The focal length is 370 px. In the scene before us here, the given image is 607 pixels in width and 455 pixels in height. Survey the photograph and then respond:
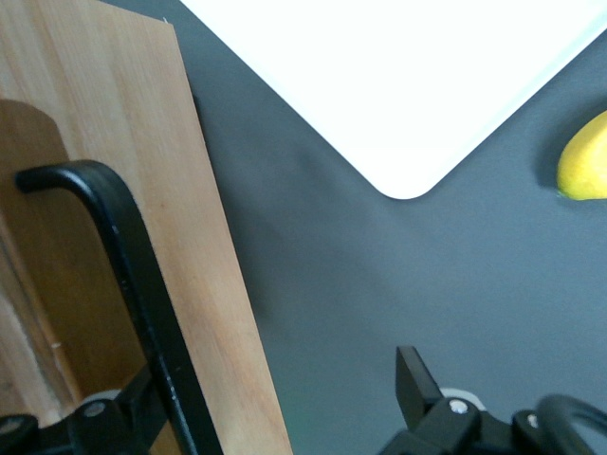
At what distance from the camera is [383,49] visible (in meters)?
0.312

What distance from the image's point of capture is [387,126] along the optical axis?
331 mm

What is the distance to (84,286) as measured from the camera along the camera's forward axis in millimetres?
131

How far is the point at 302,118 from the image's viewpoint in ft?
1.174

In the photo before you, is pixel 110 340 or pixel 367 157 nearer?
pixel 110 340

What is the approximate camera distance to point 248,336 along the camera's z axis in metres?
0.232

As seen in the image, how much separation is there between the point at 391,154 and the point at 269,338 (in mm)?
275

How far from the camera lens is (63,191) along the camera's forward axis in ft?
0.417

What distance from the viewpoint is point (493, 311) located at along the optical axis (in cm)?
35.9

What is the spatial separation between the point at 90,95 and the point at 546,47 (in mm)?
311

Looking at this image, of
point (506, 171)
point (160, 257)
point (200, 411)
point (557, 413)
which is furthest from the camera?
point (506, 171)

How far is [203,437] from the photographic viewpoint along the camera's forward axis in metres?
0.122

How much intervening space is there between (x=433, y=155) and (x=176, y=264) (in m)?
0.244

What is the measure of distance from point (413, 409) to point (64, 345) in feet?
0.382

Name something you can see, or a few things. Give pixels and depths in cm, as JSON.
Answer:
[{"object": "handle", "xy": [133, 284], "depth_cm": 10.5}]

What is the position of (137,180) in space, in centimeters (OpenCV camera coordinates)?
(-7.8, -2.2, 16.5)

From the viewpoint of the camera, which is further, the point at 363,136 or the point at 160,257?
the point at 363,136

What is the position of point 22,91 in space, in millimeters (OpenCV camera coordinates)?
(-96, -46, 121)
